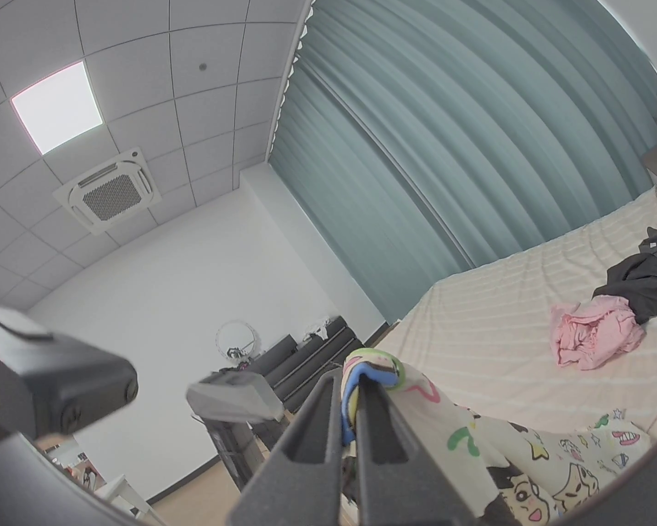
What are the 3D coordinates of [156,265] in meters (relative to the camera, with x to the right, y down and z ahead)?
(-2.294, 0.060, 2.786)

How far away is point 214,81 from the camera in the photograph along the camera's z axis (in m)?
1.659

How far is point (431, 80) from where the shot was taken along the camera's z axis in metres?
1.180

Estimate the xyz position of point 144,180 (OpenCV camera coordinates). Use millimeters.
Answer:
(-1996, -849, 2096)

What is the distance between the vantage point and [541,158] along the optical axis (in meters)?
0.953

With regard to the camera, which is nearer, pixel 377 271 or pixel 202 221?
pixel 377 271

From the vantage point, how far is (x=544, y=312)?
2.081 feet

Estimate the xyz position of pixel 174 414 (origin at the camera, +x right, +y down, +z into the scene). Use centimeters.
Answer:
(-188.6, 185.4, 234.3)

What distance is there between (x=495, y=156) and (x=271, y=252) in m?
2.800

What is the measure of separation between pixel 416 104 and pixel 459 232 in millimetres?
983

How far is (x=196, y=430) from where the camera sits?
2.350 metres

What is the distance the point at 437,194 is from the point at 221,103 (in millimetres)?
2184

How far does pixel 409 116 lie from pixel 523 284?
130.6 centimetres

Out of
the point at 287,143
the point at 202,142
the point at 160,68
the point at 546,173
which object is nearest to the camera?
the point at 546,173

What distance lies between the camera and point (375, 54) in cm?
132.5

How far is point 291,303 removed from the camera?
10.240 ft

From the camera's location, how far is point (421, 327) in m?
1.327

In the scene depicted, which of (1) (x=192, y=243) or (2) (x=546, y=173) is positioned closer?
(2) (x=546, y=173)

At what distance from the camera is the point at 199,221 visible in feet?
10.220

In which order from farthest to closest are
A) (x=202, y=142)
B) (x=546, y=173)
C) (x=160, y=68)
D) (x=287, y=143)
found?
(x=287, y=143) > (x=202, y=142) > (x=160, y=68) > (x=546, y=173)

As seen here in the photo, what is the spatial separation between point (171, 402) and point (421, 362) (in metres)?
2.995

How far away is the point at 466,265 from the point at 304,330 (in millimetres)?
2121
